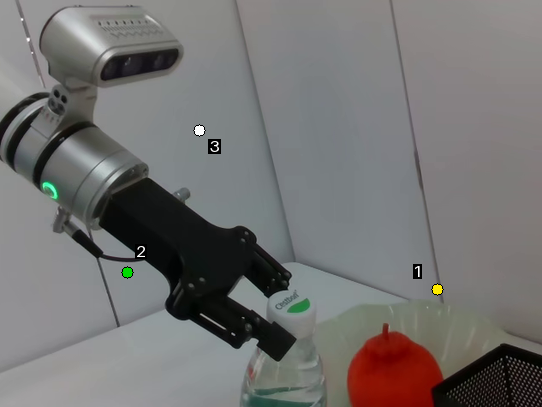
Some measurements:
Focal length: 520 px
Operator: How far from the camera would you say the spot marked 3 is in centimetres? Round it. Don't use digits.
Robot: ninety centimetres
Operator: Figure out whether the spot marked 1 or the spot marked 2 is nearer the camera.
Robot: the spot marked 1
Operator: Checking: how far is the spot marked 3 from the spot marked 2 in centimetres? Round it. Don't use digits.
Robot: twenty-seven centimetres
